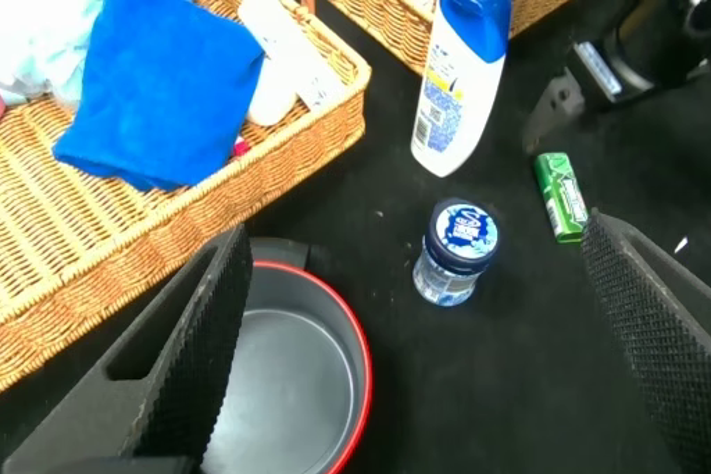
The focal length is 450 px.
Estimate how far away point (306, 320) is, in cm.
33.1
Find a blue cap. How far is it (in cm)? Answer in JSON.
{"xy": [461, 235], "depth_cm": 28.5}
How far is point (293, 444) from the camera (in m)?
0.29
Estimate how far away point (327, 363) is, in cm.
32.0
